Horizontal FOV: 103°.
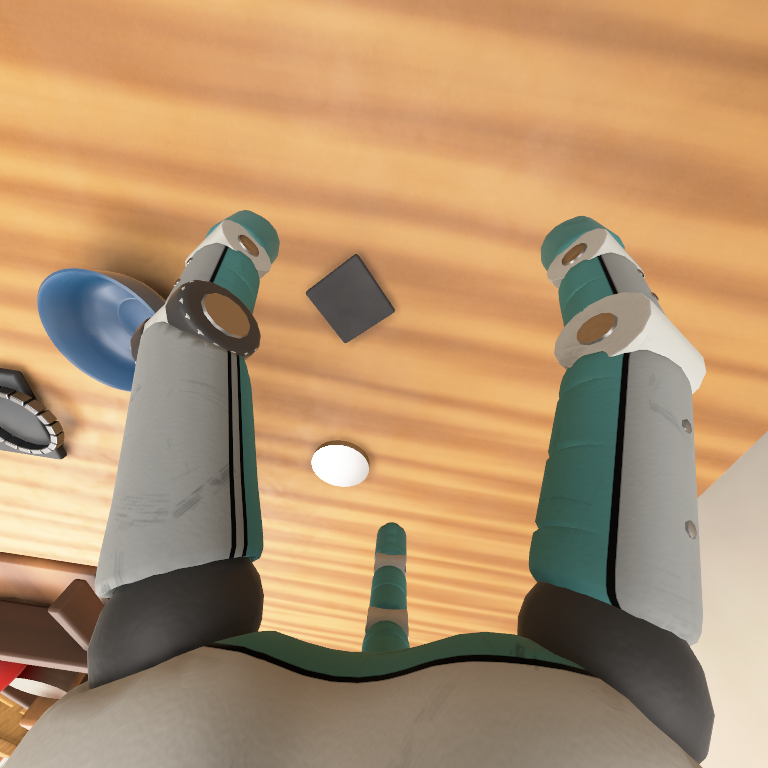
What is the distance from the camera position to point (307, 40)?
0.188 meters

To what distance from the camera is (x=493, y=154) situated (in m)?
0.210

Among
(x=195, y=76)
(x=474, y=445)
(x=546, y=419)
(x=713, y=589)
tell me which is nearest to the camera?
(x=195, y=76)

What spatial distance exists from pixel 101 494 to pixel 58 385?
0.194 m

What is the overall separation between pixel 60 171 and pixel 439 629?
2.663 feet

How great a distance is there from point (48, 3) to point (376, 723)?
37.5 centimetres

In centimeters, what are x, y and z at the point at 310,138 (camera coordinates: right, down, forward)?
(-5.2, -17.2, 21.3)

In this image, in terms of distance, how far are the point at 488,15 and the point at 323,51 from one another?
0.328 feet

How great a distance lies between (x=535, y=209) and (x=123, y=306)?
1.190ft

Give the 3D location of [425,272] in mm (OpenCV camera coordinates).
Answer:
(35, -93, 253)

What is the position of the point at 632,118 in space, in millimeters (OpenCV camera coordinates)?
(160, -171, 195)

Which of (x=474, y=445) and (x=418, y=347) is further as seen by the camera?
(x=474, y=445)

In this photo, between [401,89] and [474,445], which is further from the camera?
[474,445]

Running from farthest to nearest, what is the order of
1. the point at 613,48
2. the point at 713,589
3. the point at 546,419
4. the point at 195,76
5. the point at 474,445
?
1. the point at 713,589
2. the point at 474,445
3. the point at 546,419
4. the point at 195,76
5. the point at 613,48

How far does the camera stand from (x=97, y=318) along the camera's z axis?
28.1cm

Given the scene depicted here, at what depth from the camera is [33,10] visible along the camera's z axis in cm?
19.0

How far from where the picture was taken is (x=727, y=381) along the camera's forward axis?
0.926 ft

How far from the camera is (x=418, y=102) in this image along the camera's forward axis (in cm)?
19.9

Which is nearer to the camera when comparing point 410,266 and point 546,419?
point 410,266

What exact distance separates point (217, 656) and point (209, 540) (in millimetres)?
12

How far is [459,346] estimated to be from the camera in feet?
0.932

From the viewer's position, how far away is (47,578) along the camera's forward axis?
0.203 meters

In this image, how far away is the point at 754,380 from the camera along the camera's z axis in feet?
0.918
